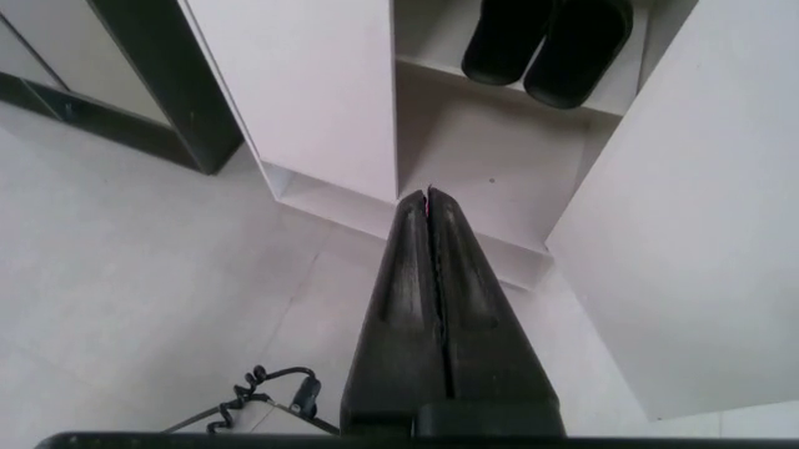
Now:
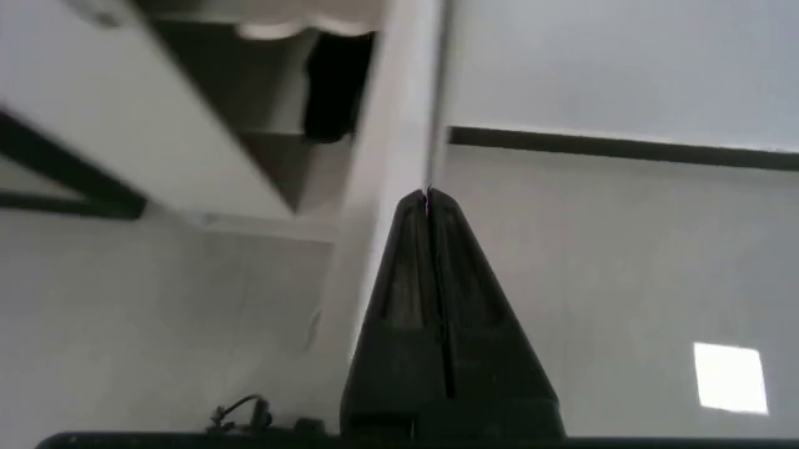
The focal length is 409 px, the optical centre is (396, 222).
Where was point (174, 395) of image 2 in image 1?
[192, 372]
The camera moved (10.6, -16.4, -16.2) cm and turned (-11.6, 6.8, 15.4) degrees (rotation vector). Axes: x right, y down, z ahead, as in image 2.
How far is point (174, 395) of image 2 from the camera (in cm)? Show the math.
Same point in image 1: (192, 372)
Lens distortion: small
With the camera's turn undone = (192, 372) rotated by (11.6, -6.8, -15.4) degrees = (181, 344)
Parallax in y = 344 - 395 = -51 px
Pixels from centre = 344 - 222 = 122 px
Depth = (focal length · move down - pixels from centre · move ahead) / parallax = (409 · (-16.4) - 122 · (-16.2)) / (-51) = (-6707.6 - (-1976.4)) / (-51) = -4731.2 / (-51) = 92.8 cm
